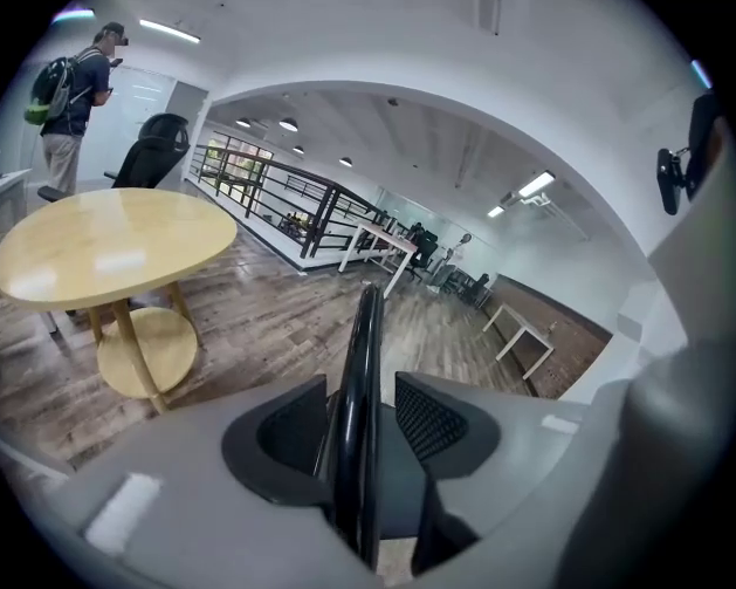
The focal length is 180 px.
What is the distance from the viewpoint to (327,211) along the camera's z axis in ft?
5.98

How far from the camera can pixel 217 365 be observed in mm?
665

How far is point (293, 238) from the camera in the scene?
2112 millimetres

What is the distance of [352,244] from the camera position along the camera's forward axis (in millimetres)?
2217

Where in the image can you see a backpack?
(48, 86)

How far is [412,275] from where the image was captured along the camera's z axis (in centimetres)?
441.4

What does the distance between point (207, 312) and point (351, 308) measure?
121.7cm

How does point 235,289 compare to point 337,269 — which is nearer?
point 235,289

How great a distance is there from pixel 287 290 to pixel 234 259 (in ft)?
2.14

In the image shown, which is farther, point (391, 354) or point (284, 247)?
point (284, 247)

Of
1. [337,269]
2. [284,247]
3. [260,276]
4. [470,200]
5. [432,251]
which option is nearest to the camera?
[260,276]

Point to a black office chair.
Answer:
(157, 151)

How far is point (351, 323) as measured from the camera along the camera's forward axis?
1.53 m

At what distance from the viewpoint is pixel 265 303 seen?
1.19 m

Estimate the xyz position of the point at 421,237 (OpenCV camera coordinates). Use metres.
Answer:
(1.194, -1.265, 3.703)

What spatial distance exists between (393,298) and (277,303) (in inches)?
65.18

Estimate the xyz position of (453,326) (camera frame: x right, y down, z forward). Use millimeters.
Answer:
(1414, 527, 2749)

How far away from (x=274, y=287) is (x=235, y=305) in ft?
1.34

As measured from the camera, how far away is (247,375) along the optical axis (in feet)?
2.38
